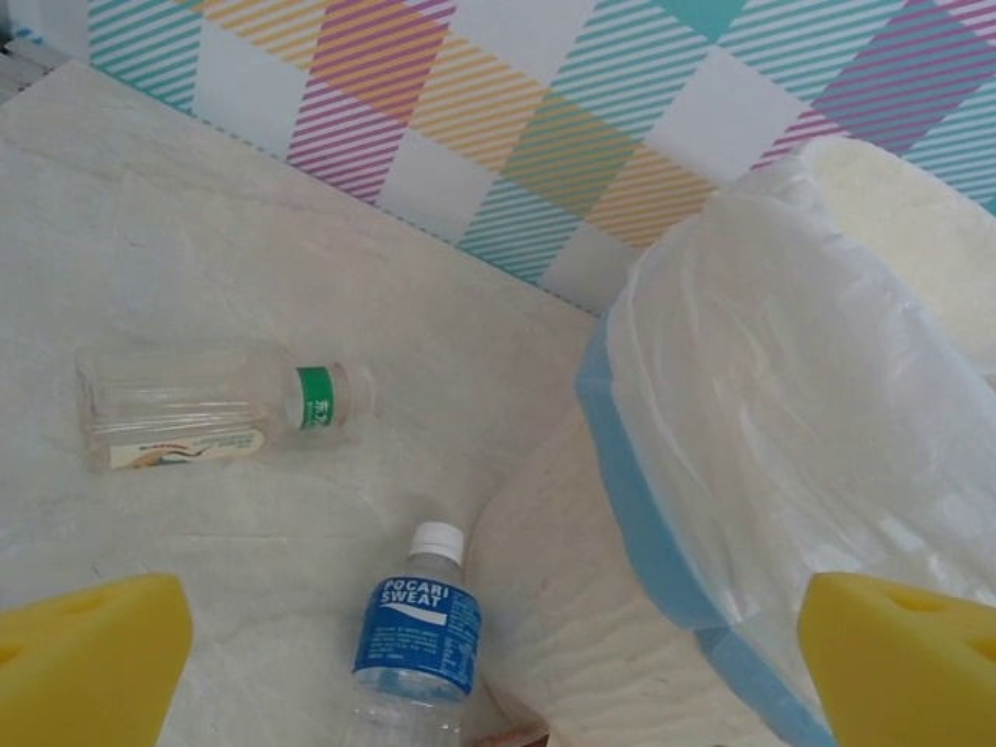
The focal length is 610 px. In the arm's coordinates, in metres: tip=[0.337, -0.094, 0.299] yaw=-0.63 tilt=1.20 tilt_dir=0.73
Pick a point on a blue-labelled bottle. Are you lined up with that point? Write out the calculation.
Blue-labelled bottle: pixel (413, 669)
Going straight down, the gripper lands: below the picture
Offset right in the picture ≈ 0.071 m
Offset up in the picture ≈ 0.047 m
Picture right, in the arm's axes = (cos(yaw), sin(yaw)) = (cos(-0.63), sin(-0.63)) = (0.808, -0.589)
Picture up, in the arm's axes = (-sin(yaw), cos(yaw)) = (0.589, 0.808)
Move = offset right × picture right + offset up × picture up = 0.071 × (0.808, -0.589) + 0.047 × (0.589, 0.808) = (0.085, -0.004) m
Target = tip + move = (0.337, -0.094) + (0.085, -0.004) = (0.422, -0.098) m
Length of the move = √(0.085² + (-0.004)²) = 0.085 m
Lined up (within 0.02 m)? 0.085 ≥ 0.02, so no
